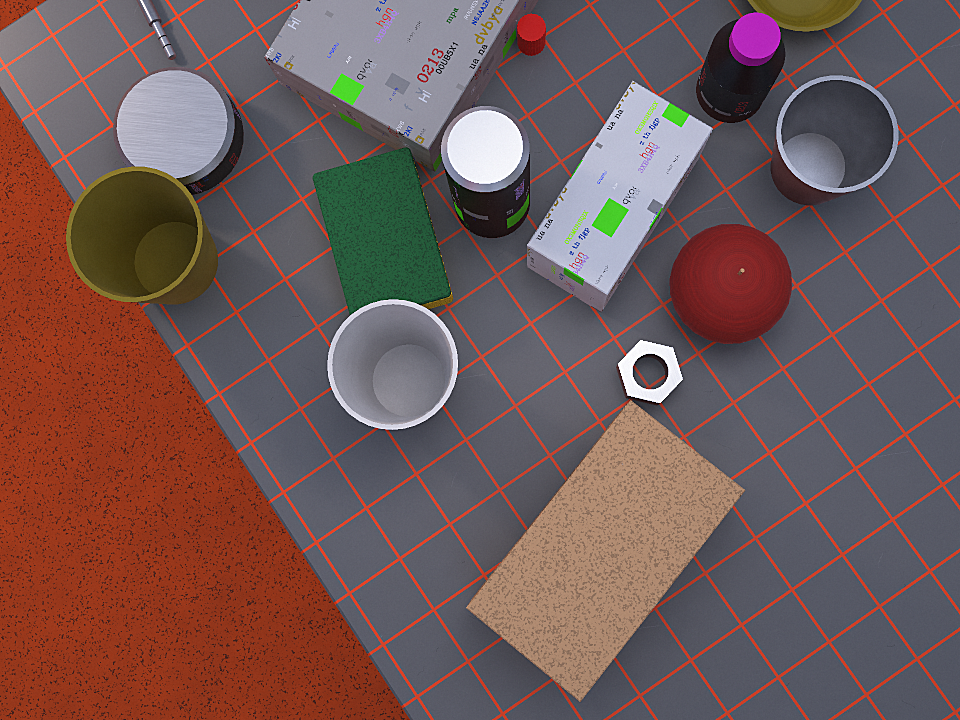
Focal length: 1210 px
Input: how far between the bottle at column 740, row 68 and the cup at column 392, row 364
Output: Roughly 30.2 centimetres
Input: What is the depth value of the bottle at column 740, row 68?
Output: Roughly 77.2 centimetres
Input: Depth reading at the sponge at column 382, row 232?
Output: Roughly 82.2 centimetres
